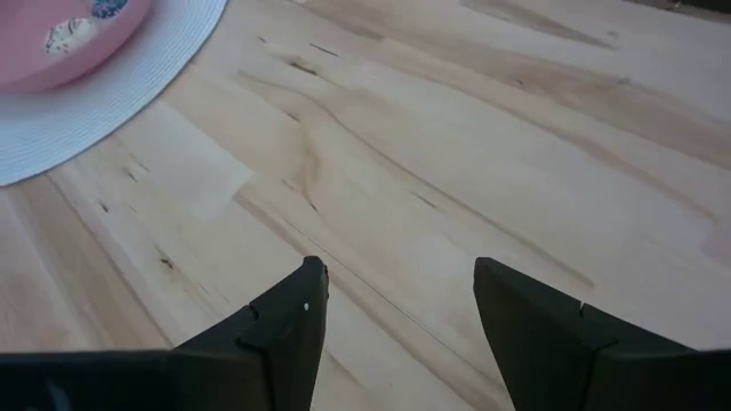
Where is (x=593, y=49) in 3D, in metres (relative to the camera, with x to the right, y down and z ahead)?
(0.128, -0.091, 0.209)

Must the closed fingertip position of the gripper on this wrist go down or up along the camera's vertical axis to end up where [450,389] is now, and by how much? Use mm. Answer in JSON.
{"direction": "down", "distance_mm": 55}

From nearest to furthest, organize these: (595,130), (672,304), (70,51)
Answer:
1. (672,304)
2. (595,130)
3. (70,51)

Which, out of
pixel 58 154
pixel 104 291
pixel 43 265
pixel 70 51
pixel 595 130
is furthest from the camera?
pixel 70 51

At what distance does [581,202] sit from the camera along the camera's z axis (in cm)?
17.3

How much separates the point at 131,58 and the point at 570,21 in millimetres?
338

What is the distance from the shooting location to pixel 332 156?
220 millimetres

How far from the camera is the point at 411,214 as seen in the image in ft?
0.627

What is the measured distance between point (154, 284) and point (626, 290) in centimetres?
23.4

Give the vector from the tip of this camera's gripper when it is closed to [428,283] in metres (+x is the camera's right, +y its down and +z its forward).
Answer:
(0.018, 0.016, 0.064)

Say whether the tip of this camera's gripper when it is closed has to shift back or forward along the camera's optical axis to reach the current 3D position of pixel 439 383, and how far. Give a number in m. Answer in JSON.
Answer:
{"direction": "forward", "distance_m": 0.044}

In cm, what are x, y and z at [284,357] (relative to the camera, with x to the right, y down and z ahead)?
(-1.5, 2.7, 6.8)

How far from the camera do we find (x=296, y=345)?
0.246ft

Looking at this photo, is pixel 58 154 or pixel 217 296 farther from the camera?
pixel 58 154

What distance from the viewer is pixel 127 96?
0.295 metres

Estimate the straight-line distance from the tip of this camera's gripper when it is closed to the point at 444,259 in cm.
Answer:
7.2

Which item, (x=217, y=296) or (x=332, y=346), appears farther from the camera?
(x=217, y=296)

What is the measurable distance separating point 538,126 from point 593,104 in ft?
0.099

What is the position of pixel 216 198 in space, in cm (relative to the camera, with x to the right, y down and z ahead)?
(-9.2, -0.7, 22.7)

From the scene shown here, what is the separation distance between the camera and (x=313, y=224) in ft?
0.664

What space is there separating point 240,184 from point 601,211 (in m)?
0.194

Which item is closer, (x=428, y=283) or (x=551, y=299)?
(x=551, y=299)

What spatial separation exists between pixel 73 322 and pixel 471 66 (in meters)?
0.277

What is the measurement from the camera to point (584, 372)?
6.1cm

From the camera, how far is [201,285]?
0.202 metres

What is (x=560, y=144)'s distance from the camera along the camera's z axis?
0.188 metres

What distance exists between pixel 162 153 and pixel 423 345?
216mm
